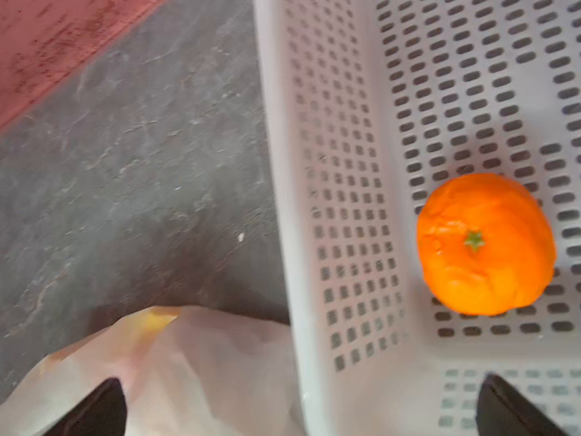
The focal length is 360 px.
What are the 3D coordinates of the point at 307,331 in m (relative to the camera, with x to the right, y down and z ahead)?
(0.008, 0.051, 0.178)

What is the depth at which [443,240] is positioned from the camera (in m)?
0.192

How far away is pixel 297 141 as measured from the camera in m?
0.196

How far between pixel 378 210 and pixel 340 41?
115 mm

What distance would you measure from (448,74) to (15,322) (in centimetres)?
62.1

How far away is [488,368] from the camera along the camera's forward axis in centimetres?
21.5

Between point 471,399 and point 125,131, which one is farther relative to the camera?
point 125,131

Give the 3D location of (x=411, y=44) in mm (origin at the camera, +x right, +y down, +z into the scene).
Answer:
(90, -120, 259)

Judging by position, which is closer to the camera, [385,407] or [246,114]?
[385,407]

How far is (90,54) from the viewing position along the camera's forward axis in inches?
19.14

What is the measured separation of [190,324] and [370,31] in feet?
0.844

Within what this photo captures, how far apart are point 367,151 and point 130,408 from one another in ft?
0.747

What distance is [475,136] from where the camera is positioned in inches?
9.16

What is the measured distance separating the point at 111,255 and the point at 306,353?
1.095 feet

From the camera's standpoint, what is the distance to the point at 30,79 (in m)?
0.543

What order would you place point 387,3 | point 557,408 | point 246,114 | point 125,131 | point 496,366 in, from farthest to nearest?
1. point 125,131
2. point 246,114
3. point 387,3
4. point 496,366
5. point 557,408

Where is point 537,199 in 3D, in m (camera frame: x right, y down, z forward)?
(0.148, -0.011, 0.215)

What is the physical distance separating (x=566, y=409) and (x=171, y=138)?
1.240 ft

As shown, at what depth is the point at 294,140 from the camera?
0.194 meters

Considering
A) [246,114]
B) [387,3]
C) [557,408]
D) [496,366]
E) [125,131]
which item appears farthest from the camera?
[125,131]

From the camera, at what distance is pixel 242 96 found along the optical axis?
345mm

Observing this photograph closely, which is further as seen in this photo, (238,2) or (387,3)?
(238,2)

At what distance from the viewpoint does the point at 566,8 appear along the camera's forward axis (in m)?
0.211
